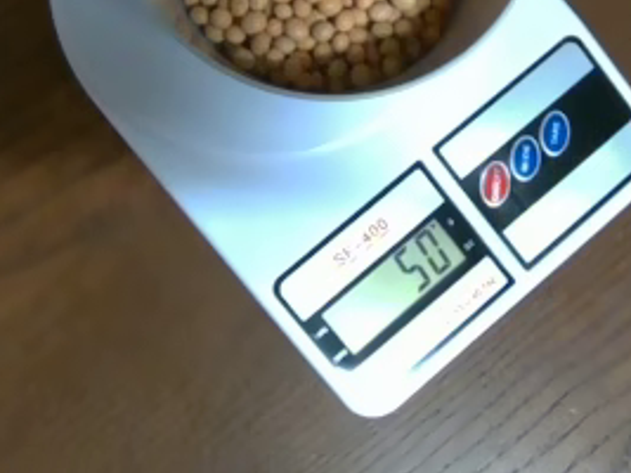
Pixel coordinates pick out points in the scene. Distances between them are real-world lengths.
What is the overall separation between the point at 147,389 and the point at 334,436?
0.07 m

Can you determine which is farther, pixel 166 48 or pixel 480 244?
pixel 480 244

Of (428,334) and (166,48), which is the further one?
(428,334)

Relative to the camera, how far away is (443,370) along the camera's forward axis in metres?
0.28

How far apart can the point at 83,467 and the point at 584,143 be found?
0.694 ft

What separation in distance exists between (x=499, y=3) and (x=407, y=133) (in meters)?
0.06

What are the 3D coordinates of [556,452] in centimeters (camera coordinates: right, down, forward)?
(8.9, 7.9, 28.3)

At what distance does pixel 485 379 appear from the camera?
0.931 feet

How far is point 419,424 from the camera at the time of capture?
0.28 metres

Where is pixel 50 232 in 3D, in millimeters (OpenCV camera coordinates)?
(-95, -2, 279)

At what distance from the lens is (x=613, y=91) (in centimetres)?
27.2

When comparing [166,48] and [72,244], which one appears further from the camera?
[72,244]

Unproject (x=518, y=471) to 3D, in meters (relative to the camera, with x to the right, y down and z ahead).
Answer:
(0.075, 0.086, 0.282)

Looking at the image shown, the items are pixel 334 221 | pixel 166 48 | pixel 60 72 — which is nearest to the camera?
pixel 166 48

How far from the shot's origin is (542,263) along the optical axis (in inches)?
10.70

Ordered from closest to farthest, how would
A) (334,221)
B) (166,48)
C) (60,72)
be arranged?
(166,48)
(334,221)
(60,72)

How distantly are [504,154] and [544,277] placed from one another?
0.05 metres

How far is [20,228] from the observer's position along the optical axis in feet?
0.91

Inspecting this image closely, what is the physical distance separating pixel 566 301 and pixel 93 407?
0.18 meters

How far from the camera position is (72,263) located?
0.28 meters

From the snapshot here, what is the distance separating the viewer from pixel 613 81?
27.3cm

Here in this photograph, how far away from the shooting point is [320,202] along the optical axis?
260 mm

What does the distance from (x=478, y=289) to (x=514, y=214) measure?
3.0 centimetres
